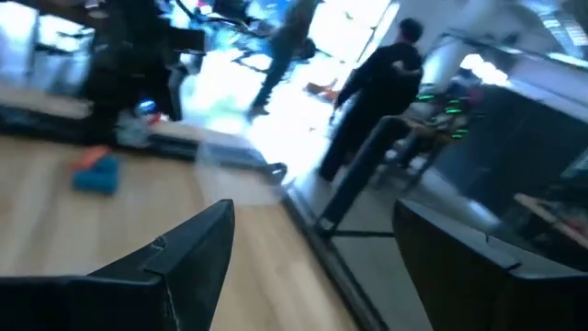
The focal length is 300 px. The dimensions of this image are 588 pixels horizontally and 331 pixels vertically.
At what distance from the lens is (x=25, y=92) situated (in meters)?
0.585

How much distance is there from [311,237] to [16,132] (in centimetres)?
53.9

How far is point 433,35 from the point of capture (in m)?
4.581

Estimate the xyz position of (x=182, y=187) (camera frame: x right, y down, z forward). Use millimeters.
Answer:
(-212, 43, 570)

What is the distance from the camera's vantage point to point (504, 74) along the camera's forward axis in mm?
3982

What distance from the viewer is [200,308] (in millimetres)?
76

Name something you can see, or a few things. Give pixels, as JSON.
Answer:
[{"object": "person", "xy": [377, 87]}]

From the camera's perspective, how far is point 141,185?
1.716ft

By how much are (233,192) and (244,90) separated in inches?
147.30

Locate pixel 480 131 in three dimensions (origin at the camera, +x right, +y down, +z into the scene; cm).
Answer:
(249.3, -43.3, 394.6)

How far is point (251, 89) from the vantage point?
4.130 metres

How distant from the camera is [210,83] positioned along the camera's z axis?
388.3 centimetres

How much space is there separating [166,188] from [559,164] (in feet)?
14.149

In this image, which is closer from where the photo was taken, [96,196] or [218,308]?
[218,308]

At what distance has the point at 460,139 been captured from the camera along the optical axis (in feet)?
13.510

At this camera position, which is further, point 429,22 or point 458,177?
point 429,22

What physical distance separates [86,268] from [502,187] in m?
4.434

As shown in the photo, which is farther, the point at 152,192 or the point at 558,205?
the point at 558,205
